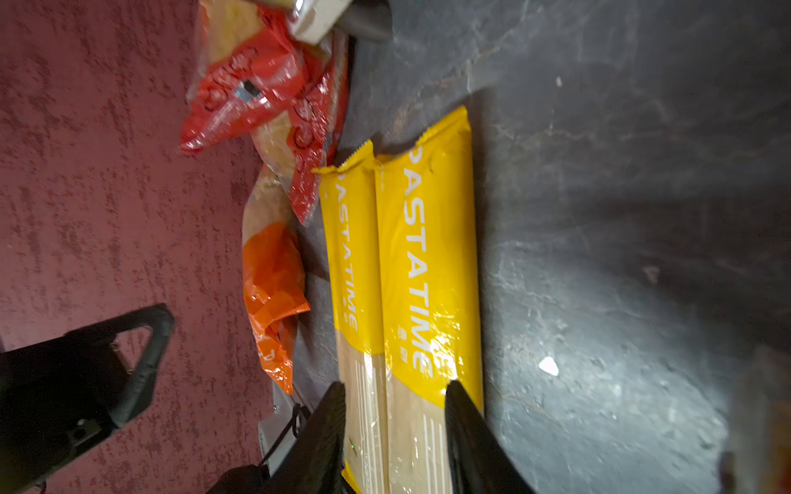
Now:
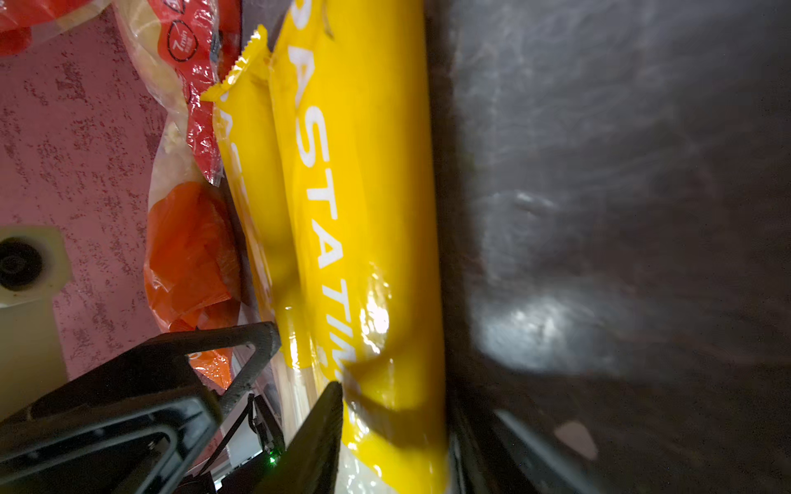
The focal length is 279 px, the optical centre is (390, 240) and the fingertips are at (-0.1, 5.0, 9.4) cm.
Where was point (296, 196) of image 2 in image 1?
[396, 239]
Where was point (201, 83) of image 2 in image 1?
[311, 161]
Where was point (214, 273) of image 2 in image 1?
[296, 290]
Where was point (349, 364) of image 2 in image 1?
[425, 333]
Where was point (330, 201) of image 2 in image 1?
[422, 242]
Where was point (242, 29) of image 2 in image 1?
[343, 131]
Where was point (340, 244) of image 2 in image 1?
[426, 264]
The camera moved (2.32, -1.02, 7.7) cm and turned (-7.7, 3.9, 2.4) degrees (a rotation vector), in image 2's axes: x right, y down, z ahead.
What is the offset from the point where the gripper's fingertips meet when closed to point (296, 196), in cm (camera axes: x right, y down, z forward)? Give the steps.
In image 1: (396, 239)
Lens distortion: small
Without the rotation = (396, 239) rotated by (7.7, -3.9, -2.4) degrees = (376, 201)
Disparity in x = 376 - 296 = 80 px
Pixels from centre = 376 - 390 = -14 px
Depth = (focal length · move right - pixels from centre · move ahead) / disparity = (279 · 2.32 - (-14) · 7.7) / 80 = (647.28 - (-107.8)) / 80 = 755.08 / 80 = 9.4 cm
Right of the camera = (x - centre x) · depth / focal length = (296 - 390) · 9.4 / 279 = -3.2 cm
Down from the camera = (y - centre y) · depth / focal length = (196 - 240) · 9.4 / 279 = -1.5 cm
Offset = (right, down, depth) - fingertips = (-3.2, -1.5, 9.4) - (-0.1, 5.0, 9.4) = (-3.1, -6.5, 0.0) cm
Between the fingers? no
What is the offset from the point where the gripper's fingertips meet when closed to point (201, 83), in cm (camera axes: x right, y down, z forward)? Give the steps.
In image 1: (311, 161)
Lens distortion: small
Without the rotation = (311, 161) rotated by (7.7, -3.9, -2.4) degrees = (281, 120)
Disparity in x = 281 - 201 = 80 px
Pixels from centre = 281 - 390 = -109 px
Depth = (focal length · move right - pixels from centre · move ahead) / disparity = (279 · 2.32 - (-109) · 7.7) / 80 = (647.28 - (-839.3)) / 80 = 1486.58 / 80 = 18.6 cm
Right of the camera ≈ -12.6 cm
Down from the camera ≈ -9.8 cm
Offset = (right, down, depth) - fingertips = (-12.6, -9.8, 18.6) - (-0.1, 5.0, 9.4) = (-12.5, -14.8, 9.2) cm
Between the fingers? no
